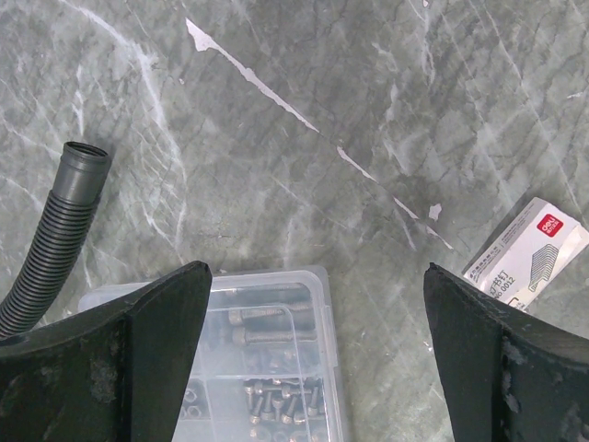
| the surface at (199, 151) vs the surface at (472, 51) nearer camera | surface at (472, 51) |
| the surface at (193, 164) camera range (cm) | 24.3 |
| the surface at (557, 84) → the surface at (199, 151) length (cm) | 19.4 |
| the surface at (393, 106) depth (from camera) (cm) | 20.5 |
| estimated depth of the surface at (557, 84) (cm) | 18.0 |
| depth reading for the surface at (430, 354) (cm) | 21.5 |
